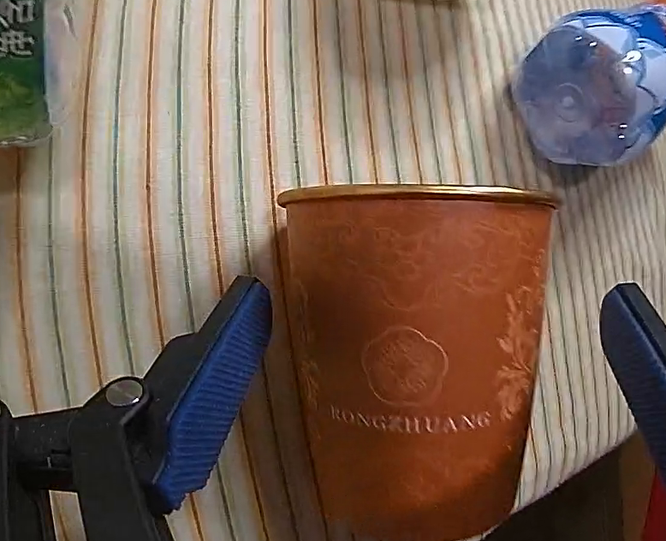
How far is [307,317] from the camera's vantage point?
121mm

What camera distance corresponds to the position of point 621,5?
271 millimetres

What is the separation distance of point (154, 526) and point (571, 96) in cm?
19.0

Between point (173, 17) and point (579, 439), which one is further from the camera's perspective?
point (579, 439)

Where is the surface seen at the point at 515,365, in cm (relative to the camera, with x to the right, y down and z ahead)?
(3.9, 2.2, 11.0)

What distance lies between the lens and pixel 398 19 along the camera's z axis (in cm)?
18.1

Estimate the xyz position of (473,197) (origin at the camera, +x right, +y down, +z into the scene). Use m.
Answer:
(0.027, -0.014, 0.097)

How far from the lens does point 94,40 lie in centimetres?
12.9

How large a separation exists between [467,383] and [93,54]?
12.7 cm

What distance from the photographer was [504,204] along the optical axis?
100mm

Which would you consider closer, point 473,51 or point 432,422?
point 432,422

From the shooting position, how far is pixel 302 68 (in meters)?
0.160

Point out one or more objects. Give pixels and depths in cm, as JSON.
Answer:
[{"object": "blue-labelled bottle", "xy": [616, 87], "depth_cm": 16.0}, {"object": "orange paper cup", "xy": [419, 363], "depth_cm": 10.4}]

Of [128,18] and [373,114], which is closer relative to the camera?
[128,18]

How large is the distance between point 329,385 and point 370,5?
136 mm

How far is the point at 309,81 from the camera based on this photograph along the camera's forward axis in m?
0.161

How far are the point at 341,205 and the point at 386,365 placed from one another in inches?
1.32

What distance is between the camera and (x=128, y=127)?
0.133 metres
